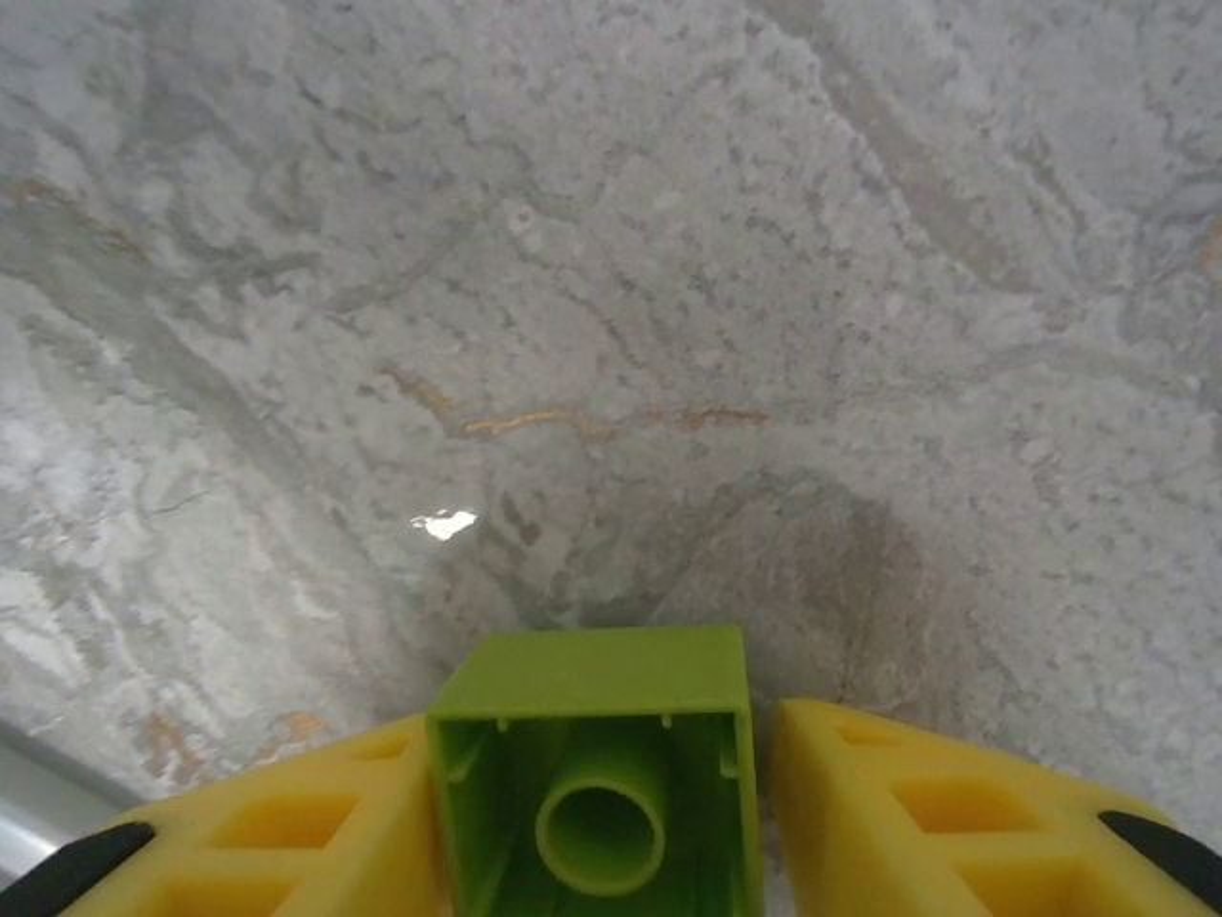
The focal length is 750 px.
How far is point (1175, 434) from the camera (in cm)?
8.2
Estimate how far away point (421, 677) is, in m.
0.10
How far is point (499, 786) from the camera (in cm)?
8.5
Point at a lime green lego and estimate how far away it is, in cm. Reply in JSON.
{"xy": [592, 749], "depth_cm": 7.8}
